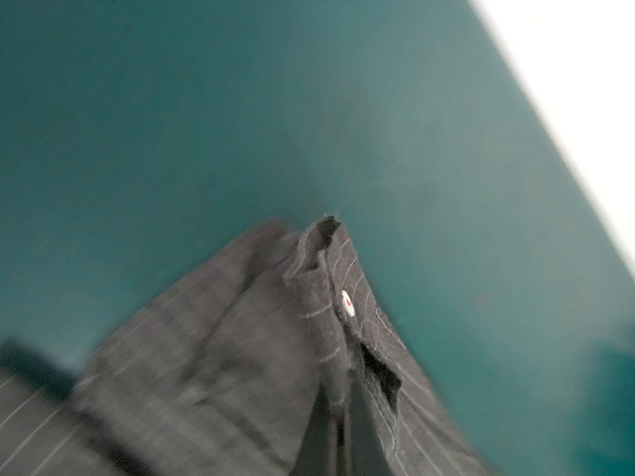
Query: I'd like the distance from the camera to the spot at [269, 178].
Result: About 20.5 cm.
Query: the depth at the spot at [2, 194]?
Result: About 15.0 cm.
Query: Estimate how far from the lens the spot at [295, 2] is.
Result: About 23.5 cm.
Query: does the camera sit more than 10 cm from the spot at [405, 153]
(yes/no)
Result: Yes.
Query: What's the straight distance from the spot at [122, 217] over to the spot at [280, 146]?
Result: About 10.6 cm.
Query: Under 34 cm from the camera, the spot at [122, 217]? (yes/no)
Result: Yes.
